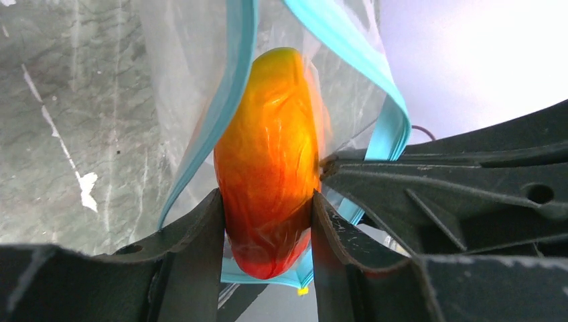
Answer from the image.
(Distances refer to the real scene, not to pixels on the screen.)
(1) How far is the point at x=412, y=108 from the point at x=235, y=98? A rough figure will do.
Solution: About 0.62 m.
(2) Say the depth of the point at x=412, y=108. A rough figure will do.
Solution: Roughly 0.65 m.
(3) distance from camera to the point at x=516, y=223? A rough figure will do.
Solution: About 0.12 m.
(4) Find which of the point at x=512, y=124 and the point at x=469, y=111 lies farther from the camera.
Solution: That would be the point at x=469, y=111.
